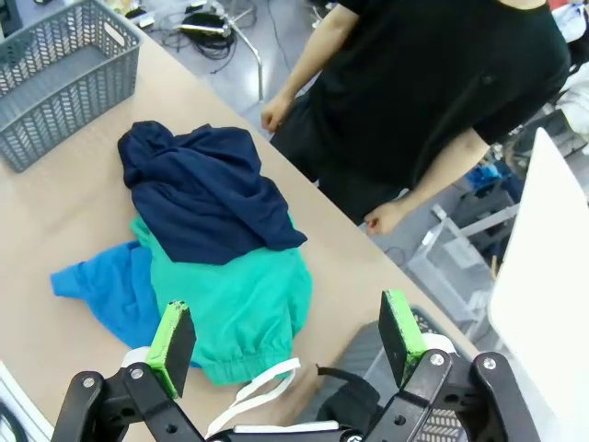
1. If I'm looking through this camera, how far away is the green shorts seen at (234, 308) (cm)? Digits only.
40.8
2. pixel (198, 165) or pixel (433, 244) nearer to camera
pixel (198, 165)
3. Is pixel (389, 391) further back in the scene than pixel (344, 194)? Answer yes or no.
No.
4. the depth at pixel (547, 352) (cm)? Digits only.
73.0
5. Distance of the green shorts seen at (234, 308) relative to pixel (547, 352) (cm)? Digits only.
90.9
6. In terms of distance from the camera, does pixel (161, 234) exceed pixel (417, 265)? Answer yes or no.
No.
